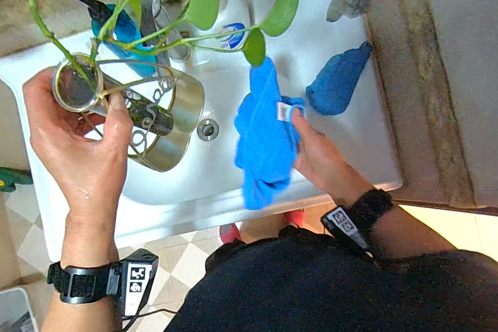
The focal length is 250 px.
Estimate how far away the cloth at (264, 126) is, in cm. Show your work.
Opposite edges: (271, 59), (247, 209)
Physical size: about 25.8 cm
Apparent size = sqrt((271 - 247)^2 + (209 - 59)^2) = 152 px
Depth = focal length * physical size / apparent size = 250 * 25.8 / 152 = 42.4 cm
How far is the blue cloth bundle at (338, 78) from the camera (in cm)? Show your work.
Opposite edges: (370, 44), (315, 111)
Physical size: about 17.9 cm
Apparent size = sqrt((370 - 315)^2 + (111 - 44)^2) = 87 px
Depth = focal length * physical size / apparent size = 250 * 17.9 / 87 = 51.4 cm
